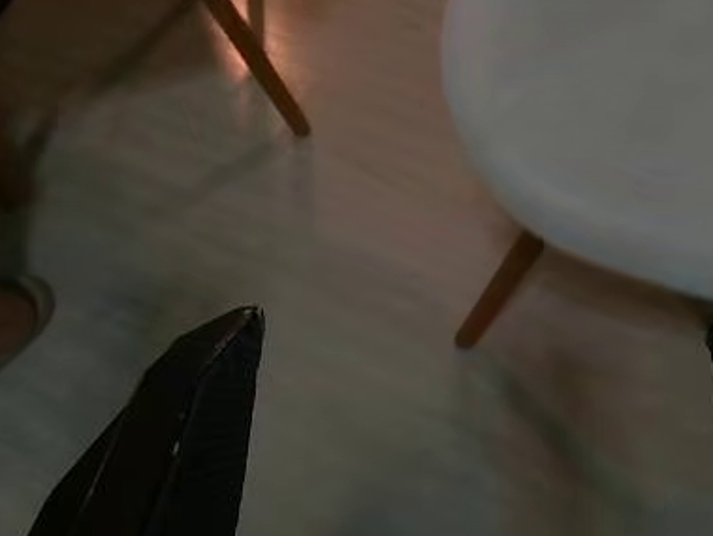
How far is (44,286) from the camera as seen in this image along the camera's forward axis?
913mm

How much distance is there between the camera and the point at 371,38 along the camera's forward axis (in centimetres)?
101.8

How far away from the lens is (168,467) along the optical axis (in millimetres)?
81

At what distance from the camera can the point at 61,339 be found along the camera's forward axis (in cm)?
89.0

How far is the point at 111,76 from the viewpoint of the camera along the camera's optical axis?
1.04 metres

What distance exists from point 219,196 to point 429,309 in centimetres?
29.1

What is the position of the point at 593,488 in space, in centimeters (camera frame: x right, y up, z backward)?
(24.2, -22.4, -77.9)

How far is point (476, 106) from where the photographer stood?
17.61 inches

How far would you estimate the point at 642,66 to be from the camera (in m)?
0.45

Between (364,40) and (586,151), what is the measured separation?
0.64 meters

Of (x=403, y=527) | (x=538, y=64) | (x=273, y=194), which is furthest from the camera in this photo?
(x=273, y=194)

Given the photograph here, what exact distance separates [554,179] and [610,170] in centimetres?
3.3

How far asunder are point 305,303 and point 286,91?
25.5 cm

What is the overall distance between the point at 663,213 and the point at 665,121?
0.06m

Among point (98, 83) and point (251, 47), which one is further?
point (98, 83)

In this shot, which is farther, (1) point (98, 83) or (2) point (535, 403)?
(1) point (98, 83)

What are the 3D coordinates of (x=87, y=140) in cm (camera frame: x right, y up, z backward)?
(-33.7, 16.2, -99.5)

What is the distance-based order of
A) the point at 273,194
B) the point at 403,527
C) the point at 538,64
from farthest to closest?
the point at 273,194 → the point at 403,527 → the point at 538,64

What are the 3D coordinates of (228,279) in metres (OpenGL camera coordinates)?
(-0.143, -0.012, -0.890)

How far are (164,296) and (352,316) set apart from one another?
21.5 cm

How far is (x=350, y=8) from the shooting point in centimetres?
104.7

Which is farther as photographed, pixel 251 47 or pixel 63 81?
pixel 63 81

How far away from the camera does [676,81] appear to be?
1.469ft
